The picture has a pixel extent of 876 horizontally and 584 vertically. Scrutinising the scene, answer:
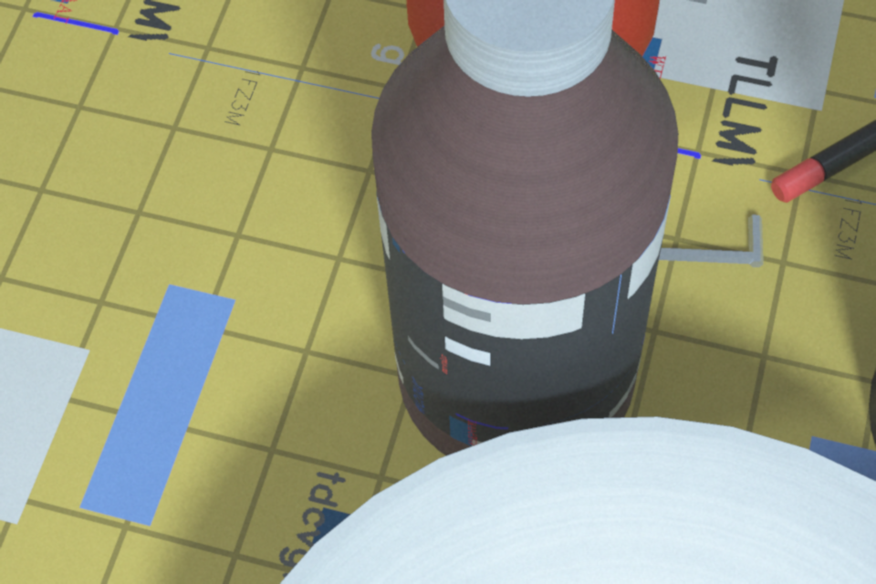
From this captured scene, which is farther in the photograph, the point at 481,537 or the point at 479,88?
the point at 481,537

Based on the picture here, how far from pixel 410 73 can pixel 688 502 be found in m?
0.12

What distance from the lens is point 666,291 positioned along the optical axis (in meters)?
0.43

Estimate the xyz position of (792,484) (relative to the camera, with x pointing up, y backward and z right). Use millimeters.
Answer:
(-41, -353, 76)

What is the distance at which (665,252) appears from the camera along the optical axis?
1.413ft

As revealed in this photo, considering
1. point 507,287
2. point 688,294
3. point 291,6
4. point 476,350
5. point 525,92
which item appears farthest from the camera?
point 291,6

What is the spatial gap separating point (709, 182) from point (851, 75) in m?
0.06

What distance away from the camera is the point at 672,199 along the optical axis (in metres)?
0.44

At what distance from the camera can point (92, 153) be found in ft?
1.49

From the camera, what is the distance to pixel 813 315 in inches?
16.70

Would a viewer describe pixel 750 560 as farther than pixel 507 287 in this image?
Yes

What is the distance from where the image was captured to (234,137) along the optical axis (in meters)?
0.46

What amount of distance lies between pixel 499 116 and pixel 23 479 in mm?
179

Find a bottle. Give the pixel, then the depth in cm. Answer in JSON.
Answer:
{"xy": [521, 216], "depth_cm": 30.5}

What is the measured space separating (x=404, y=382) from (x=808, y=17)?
0.551 ft

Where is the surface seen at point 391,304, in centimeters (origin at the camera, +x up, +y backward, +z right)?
(-0.3, -37.2, -1.1)

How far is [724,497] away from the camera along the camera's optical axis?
14.25 inches

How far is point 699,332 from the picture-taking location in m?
0.42
